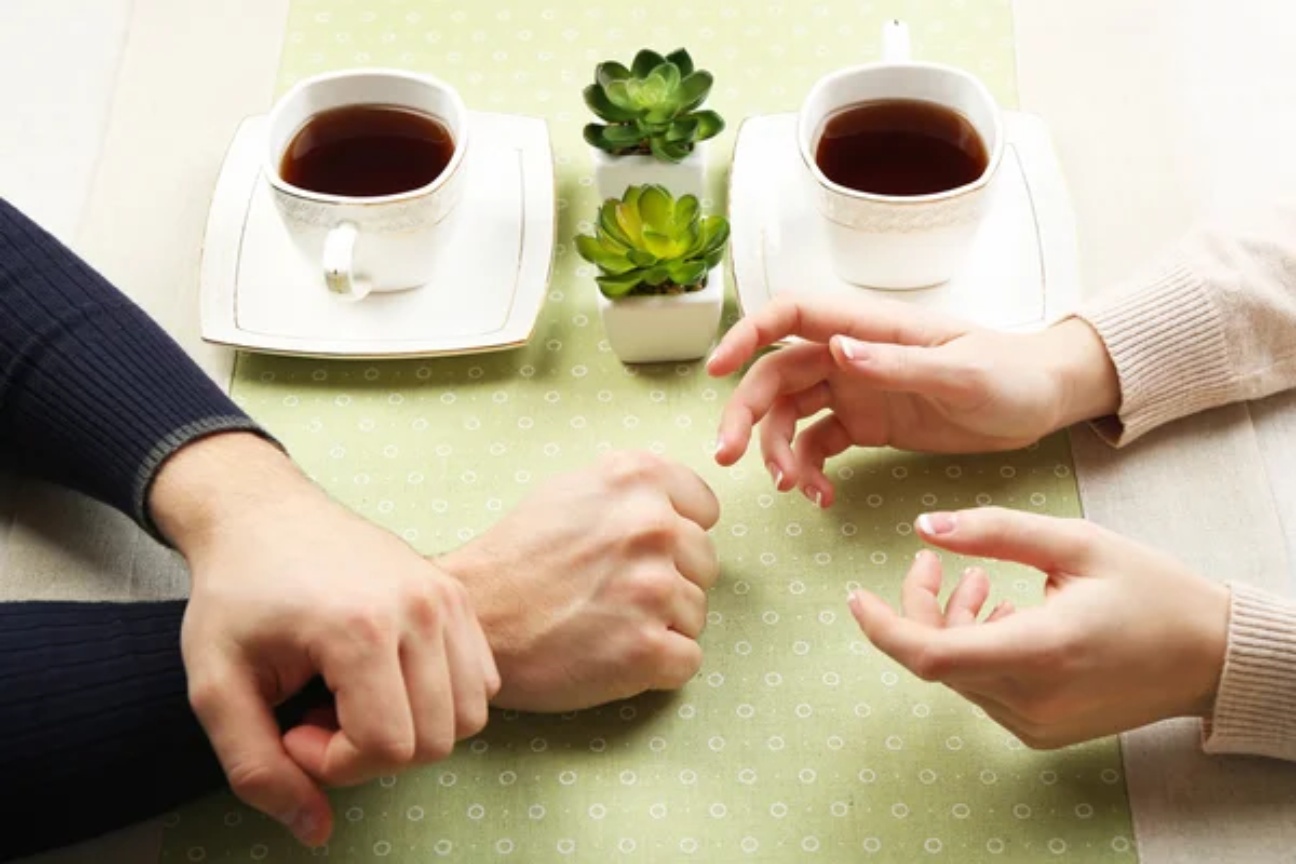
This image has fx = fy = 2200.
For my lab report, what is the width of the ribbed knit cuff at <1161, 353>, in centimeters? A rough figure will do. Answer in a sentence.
The ribbed knit cuff at <1161, 353> has a width of 7 cm.
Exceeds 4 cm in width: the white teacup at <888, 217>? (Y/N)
Y.
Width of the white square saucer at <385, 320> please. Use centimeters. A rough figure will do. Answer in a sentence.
From the image, the width of the white square saucer at <385, 320> is estimated at 16 cm.
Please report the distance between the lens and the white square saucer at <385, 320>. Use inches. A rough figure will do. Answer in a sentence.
In this image, the depth of the white square saucer at <385, 320> is roughly 39 in.
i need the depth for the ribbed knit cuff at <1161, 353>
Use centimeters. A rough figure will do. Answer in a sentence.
The distance from the camera to the ribbed knit cuff at <1161, 353> is 95 cm.
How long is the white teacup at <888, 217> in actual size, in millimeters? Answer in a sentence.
Judging from the image, the white teacup at <888, 217> is about 116 mm long.
